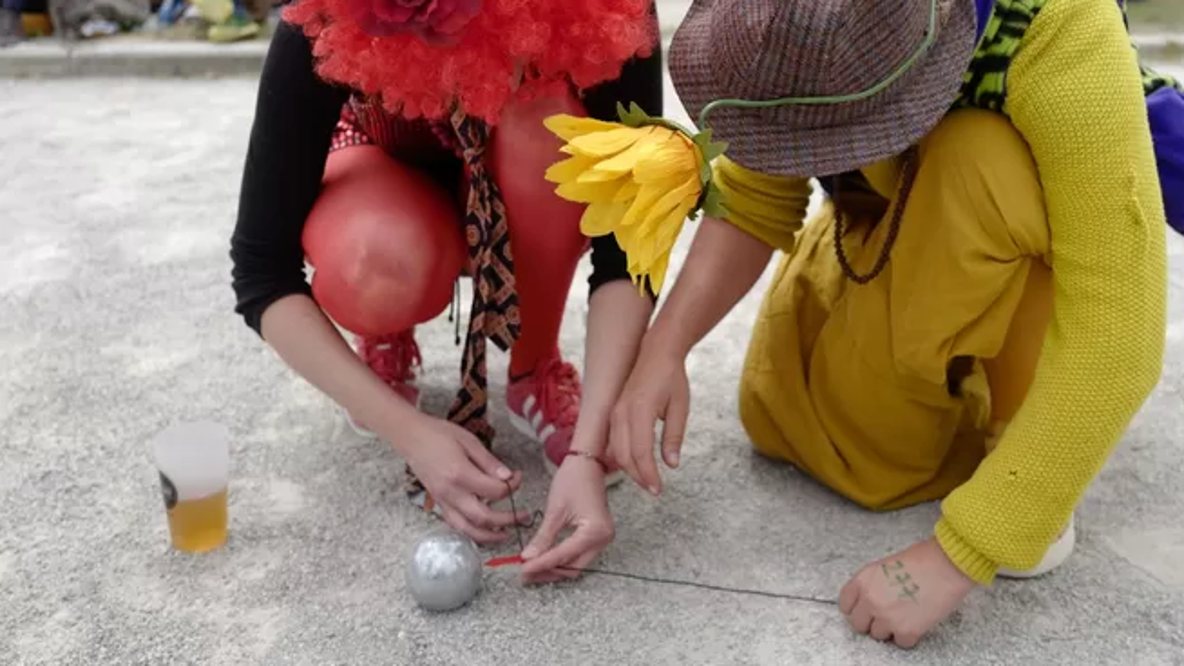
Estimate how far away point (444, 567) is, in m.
1.397
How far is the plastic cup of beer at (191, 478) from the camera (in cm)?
149.4
